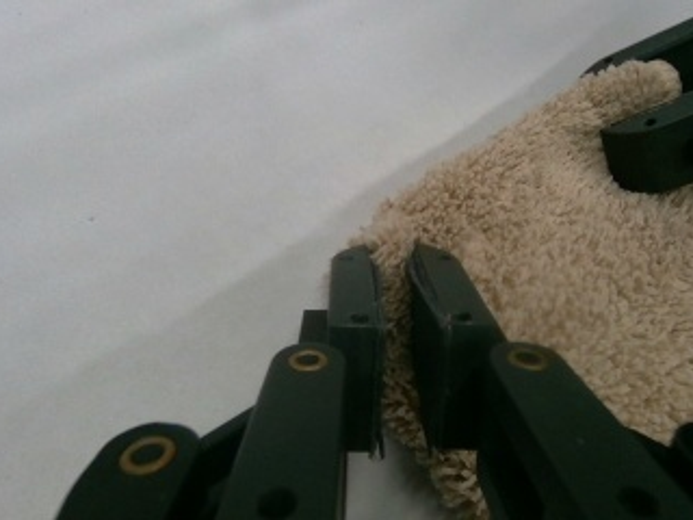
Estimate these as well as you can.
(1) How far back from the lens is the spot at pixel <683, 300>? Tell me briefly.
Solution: Estimated at 10.4cm.
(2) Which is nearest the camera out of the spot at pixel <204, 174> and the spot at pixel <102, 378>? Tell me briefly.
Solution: The spot at pixel <102, 378> sits closer.
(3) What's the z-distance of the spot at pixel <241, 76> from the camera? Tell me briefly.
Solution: I'd say 13.7cm.
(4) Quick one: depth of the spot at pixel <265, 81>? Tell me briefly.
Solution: Close to 13.8cm.
